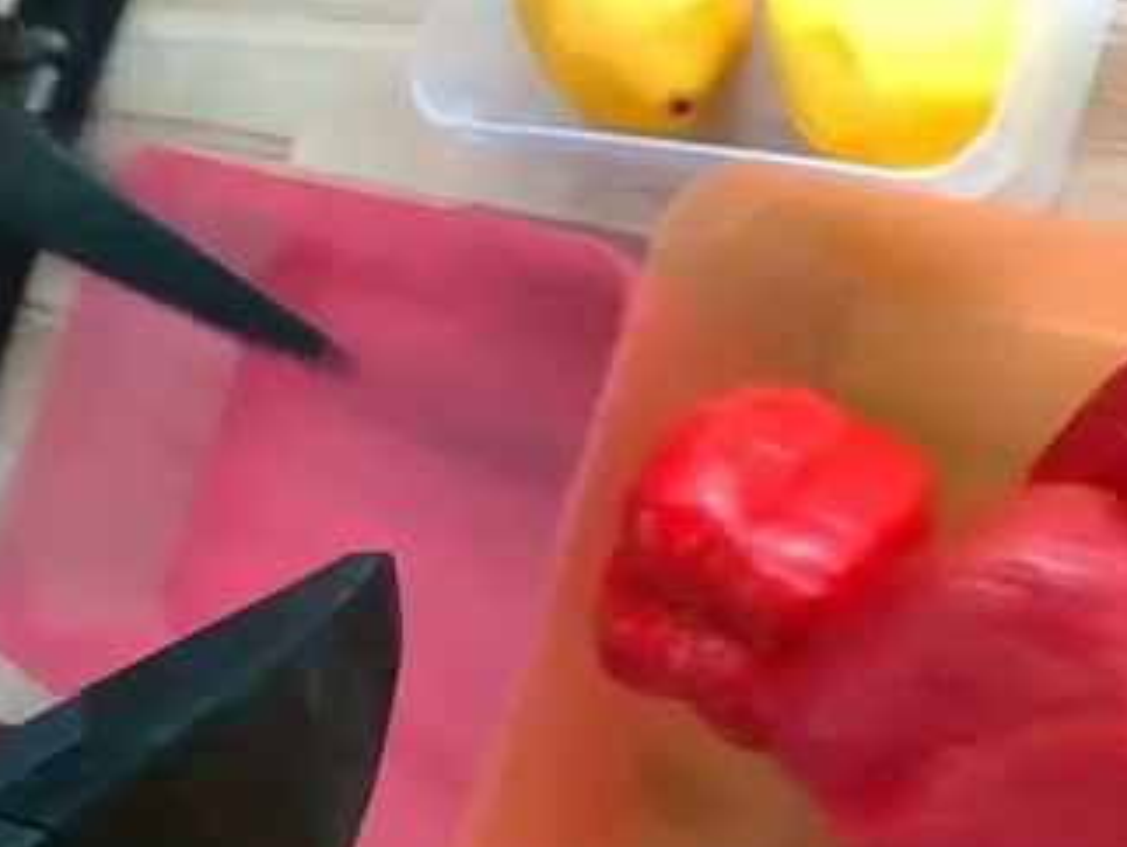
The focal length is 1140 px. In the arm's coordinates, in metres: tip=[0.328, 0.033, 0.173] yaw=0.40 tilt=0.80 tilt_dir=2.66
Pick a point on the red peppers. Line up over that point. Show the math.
Red peppers: pixel (1030, 698)
Going straight down, the gripper lands at: (1096, 631)
Error right in the picture ~ -0.011 m
Error up in the picture ~ -0.011 m
Picture right, in the arm's axes = (cos(yaw), sin(yaw)) = (cos(0.40), sin(0.40)) = (0.921, 0.389)
Picture up, in the arm's axes = (-sin(yaw), cos(yaw)) = (-0.389, 0.921)
Move = error right * picture right + error up * picture up = -0.011 * (0.921, 0.389) + (-0.011) * (-0.389, 0.921) = (-0.006, -0.014) m
Goal = tip + move = (0.328, 0.033) + (-0.006, -0.014) = (0.322, 0.019) m
Length of the move = sqrt((-0.006)**2 + (-0.014)**2) = 0.015 m
Lined up already (within 0.02 m)? 0.015 < 0.02, so yes
